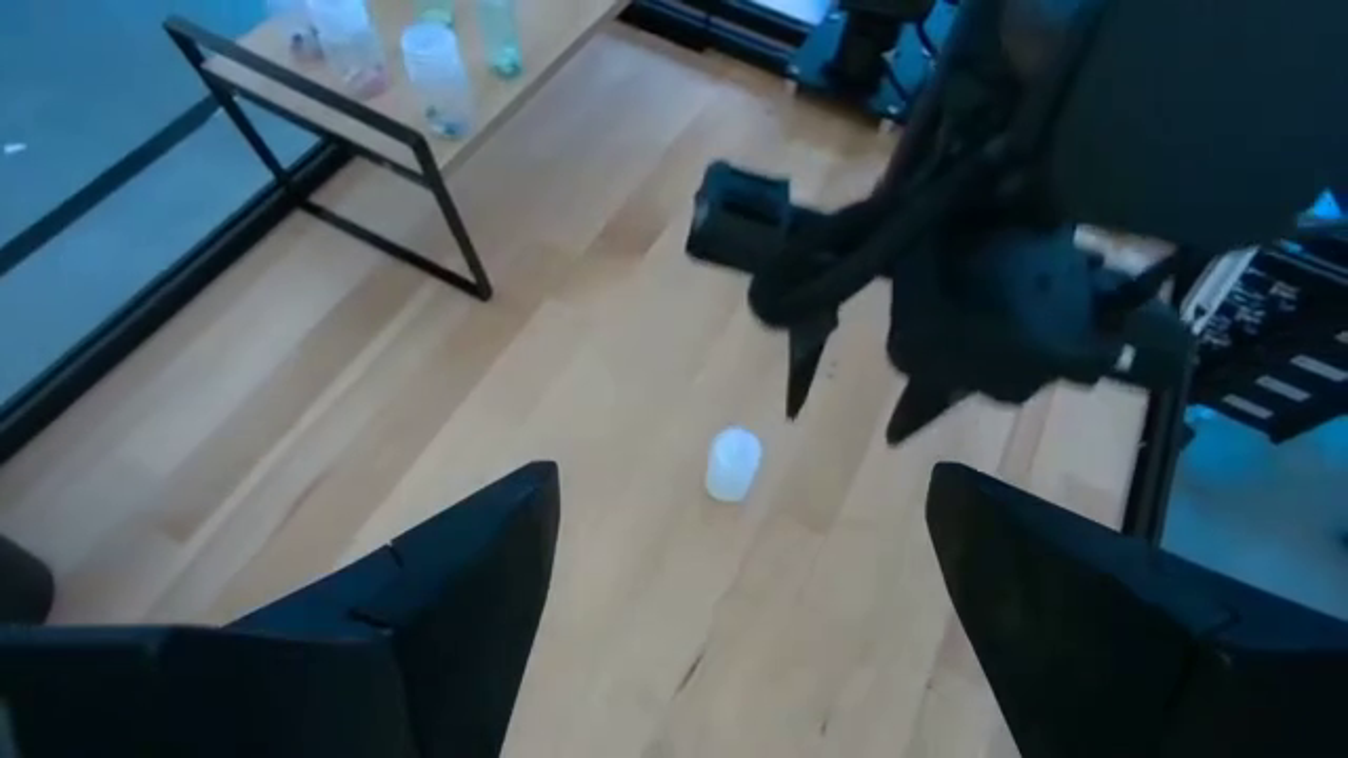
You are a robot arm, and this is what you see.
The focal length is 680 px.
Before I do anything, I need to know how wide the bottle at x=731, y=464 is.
around 3.5 centimeters
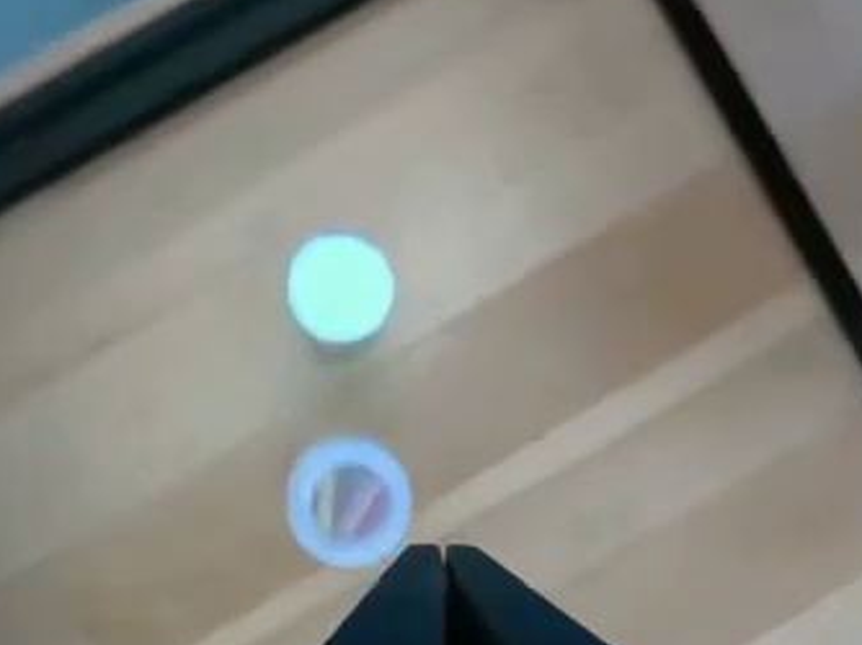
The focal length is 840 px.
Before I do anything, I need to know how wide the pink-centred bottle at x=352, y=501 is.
around 3.2 centimeters
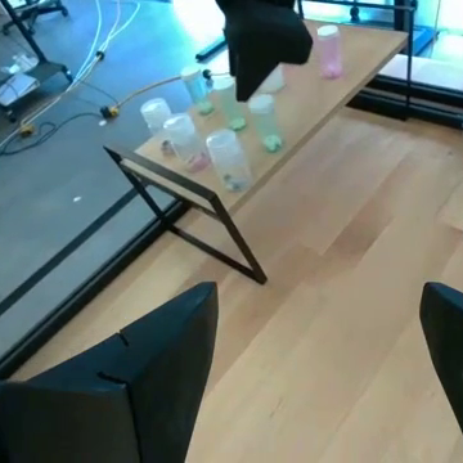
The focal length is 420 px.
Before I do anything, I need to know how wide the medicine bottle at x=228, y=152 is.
around 3.4 centimeters
